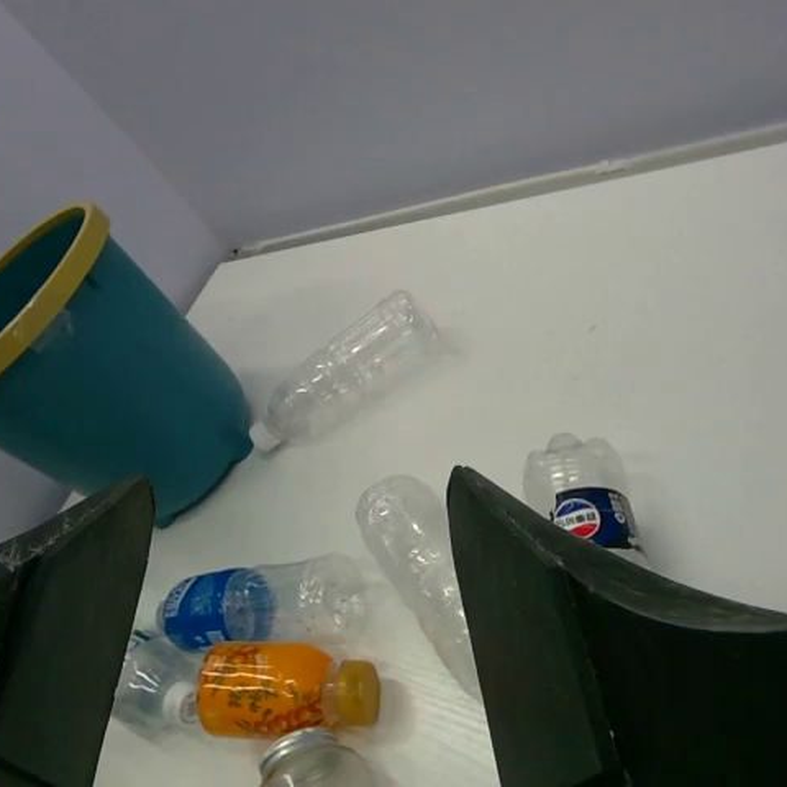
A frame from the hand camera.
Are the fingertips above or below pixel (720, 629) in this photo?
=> above
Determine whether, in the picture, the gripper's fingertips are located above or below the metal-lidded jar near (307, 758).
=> above
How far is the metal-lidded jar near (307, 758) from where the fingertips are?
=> about 304 millimeters
